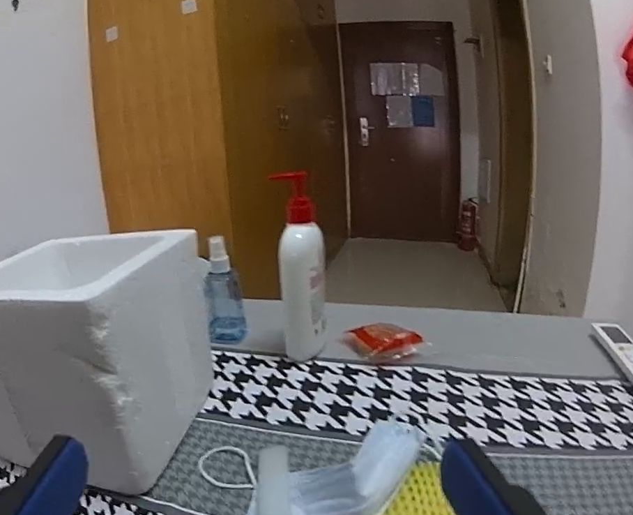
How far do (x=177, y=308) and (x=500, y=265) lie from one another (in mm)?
2762

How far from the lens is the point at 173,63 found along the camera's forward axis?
1.425m

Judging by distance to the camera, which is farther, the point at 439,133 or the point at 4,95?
the point at 439,133

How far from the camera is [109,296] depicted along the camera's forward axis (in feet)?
0.756

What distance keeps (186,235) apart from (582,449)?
0.393 m

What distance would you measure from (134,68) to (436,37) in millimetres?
2901

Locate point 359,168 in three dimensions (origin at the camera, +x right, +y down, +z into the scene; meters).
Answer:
(0.403, -0.822, 3.886)

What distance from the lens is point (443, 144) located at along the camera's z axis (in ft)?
11.973

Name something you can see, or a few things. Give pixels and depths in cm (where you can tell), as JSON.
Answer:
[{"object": "yellow foam net", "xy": [429, 512]}, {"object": "white foam strip", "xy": [274, 505], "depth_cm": 24.4}, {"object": "red packet", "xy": [380, 340], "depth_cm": 45.3}, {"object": "blue spray bottle", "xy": [226, 302], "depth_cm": 50.0}]

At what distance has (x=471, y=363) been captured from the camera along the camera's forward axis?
0.439 m

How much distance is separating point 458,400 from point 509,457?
3.44 inches

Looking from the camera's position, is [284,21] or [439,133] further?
[439,133]

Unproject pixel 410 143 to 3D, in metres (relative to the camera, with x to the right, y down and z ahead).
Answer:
(0.862, -1.038, 3.716)

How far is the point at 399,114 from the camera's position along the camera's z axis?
3.666 meters

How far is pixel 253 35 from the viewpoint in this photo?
1694 millimetres

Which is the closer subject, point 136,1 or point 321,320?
point 321,320

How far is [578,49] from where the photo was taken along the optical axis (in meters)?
1.149

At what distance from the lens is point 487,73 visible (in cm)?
280.3
